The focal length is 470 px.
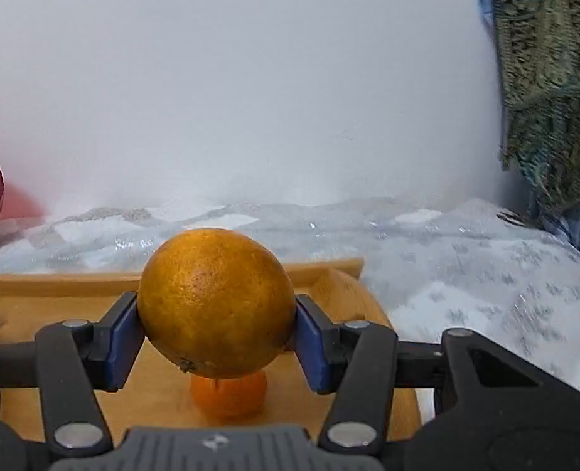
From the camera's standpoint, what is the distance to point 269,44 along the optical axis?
574 millimetres

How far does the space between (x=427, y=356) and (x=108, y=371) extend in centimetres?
6.8

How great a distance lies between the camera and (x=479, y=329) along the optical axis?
12.38 inches

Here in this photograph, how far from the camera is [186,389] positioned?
0.855 feet

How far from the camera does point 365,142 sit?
64.0 cm

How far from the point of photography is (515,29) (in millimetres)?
545

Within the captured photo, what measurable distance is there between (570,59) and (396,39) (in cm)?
24.1

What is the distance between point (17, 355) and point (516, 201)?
756mm

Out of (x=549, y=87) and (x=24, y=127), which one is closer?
(x=549, y=87)

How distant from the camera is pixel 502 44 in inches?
22.07

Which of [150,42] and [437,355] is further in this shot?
[150,42]

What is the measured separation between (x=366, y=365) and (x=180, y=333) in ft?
0.17

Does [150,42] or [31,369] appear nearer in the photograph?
[31,369]

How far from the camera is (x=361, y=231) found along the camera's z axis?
0.50m

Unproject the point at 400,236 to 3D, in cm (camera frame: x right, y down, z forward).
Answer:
(11.6, 0.3, 48.1)

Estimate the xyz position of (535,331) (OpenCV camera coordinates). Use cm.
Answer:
(18.3, 7.4, 30.8)

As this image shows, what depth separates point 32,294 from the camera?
35.2 cm

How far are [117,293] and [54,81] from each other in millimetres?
379

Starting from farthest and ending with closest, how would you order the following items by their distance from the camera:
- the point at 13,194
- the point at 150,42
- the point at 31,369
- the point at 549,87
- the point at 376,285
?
the point at 13,194, the point at 150,42, the point at 549,87, the point at 376,285, the point at 31,369

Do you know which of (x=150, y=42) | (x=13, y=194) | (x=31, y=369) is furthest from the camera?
(x=13, y=194)

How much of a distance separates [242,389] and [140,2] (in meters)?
0.52

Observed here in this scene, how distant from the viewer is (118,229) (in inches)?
21.87

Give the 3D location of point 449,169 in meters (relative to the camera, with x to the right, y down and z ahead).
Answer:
(0.241, -0.094, 0.668)
